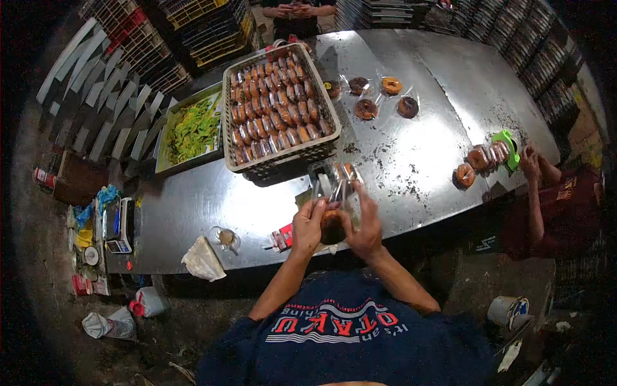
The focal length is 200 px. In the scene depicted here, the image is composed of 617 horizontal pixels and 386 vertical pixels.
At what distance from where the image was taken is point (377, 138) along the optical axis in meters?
0.725

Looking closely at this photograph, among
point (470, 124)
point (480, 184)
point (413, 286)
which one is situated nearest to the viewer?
point (413, 286)

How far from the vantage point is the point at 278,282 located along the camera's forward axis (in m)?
0.389

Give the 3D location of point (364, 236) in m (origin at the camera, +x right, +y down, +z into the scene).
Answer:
(0.102, 0.084, 0.375)

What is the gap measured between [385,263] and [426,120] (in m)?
0.652

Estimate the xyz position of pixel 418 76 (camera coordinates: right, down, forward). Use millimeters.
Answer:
(522, -581, 749)

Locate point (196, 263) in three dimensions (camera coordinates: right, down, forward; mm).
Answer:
(-480, 287, 681)

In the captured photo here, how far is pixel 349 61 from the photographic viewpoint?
2.658 ft

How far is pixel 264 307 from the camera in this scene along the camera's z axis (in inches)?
15.42

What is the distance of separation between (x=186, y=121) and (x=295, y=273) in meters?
0.899

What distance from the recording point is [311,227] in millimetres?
394

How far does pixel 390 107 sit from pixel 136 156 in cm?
126.9

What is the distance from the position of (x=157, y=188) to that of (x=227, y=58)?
1.016 m

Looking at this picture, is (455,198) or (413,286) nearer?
(413,286)

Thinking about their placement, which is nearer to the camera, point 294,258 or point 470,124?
point 294,258

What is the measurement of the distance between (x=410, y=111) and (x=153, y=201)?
4.204ft

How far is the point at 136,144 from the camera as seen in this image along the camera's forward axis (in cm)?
69.6

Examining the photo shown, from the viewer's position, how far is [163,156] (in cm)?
78.8

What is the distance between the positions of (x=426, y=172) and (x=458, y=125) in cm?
33.2

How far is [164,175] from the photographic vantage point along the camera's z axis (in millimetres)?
771

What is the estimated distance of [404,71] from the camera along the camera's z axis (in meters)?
0.761

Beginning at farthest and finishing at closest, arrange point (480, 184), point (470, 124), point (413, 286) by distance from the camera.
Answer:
point (470, 124) → point (480, 184) → point (413, 286)

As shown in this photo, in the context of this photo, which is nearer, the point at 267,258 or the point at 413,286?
the point at 413,286
